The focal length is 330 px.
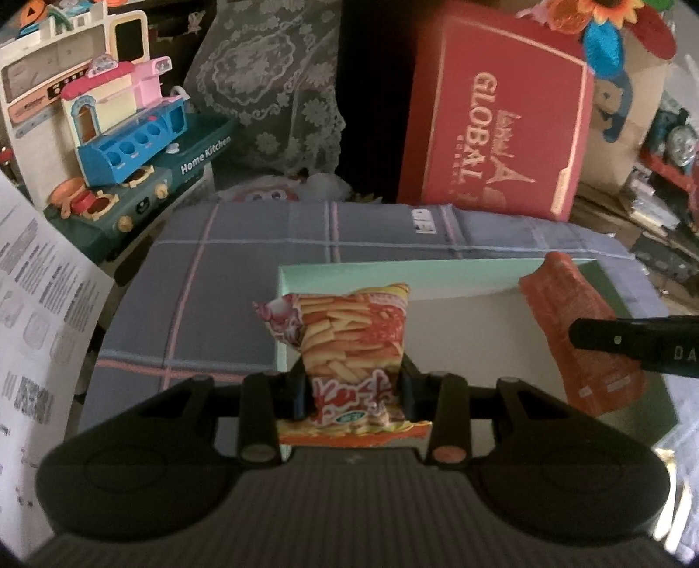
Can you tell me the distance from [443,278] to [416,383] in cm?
22.2

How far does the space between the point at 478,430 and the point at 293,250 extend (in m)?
0.270

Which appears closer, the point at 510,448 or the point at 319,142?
the point at 510,448

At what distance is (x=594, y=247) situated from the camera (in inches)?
17.46

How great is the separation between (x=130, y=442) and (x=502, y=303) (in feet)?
1.171

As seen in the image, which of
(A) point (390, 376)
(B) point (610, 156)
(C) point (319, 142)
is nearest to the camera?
(A) point (390, 376)

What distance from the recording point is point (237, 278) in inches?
13.11

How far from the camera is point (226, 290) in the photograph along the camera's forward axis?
0.321 meters

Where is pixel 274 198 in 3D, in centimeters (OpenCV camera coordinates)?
(-16.4, -17.2, 66.0)

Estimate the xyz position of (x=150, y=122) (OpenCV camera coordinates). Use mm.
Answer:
(-447, -347, 557)

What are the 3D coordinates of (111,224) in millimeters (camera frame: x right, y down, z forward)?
(-423, -96, 449)

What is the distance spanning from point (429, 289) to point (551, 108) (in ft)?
1.374

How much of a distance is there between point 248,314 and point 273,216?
156mm

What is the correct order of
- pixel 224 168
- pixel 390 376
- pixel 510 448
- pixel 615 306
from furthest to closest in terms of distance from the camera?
pixel 224 168
pixel 615 306
pixel 390 376
pixel 510 448

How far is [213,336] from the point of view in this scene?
0.283 metres

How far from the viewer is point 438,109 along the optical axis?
1.502ft

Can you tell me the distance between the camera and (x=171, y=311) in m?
0.296

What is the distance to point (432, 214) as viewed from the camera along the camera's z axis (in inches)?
17.12

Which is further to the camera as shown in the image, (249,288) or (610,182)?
(610,182)

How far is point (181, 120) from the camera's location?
650mm

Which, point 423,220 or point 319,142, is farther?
point 319,142

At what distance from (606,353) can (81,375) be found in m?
0.542

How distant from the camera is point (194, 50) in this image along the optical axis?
761 mm
